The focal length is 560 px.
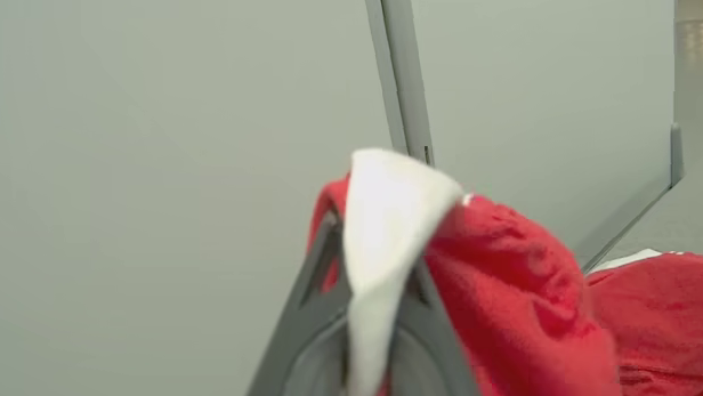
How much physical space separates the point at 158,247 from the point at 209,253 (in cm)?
6.0

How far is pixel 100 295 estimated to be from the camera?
20.84 inches

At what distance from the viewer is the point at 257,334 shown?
662 mm

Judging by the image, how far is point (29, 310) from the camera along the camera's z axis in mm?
487

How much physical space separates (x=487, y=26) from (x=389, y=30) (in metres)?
0.204

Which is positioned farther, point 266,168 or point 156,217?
point 266,168

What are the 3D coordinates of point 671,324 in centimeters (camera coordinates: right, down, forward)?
(27.1, 10.6, 46.6)

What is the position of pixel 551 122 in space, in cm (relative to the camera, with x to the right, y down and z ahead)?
(37.4, -14.2, 102.4)

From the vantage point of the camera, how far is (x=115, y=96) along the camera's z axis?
0.504 meters

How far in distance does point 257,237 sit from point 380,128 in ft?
0.760

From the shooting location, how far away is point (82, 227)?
506 millimetres

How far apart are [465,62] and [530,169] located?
10.87 inches

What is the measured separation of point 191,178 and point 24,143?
160 millimetres

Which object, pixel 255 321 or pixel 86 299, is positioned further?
pixel 255 321

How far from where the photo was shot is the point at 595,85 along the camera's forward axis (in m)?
1.108

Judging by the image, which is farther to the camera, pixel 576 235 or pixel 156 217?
pixel 576 235

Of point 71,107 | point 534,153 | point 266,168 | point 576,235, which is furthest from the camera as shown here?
point 576,235

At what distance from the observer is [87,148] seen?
0.495 m

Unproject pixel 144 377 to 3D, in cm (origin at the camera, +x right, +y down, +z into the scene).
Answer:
(-21.2, 18.4, 57.2)

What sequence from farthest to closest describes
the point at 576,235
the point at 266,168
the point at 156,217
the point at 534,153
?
the point at 576,235, the point at 534,153, the point at 266,168, the point at 156,217

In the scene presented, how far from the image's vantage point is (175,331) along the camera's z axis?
589 millimetres

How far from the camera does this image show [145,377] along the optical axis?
1.881 ft

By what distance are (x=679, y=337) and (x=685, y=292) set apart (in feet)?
0.123
